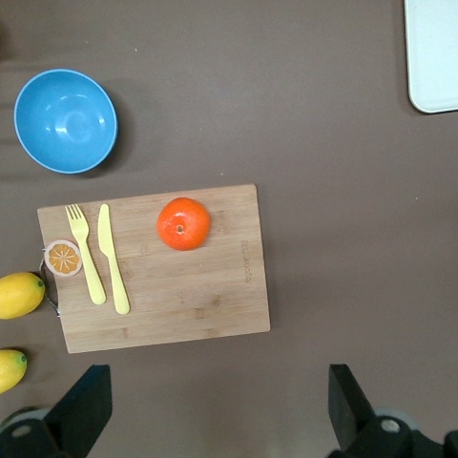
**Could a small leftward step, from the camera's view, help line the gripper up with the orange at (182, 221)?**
yes

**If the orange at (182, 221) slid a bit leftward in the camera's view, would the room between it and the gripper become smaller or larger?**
larger

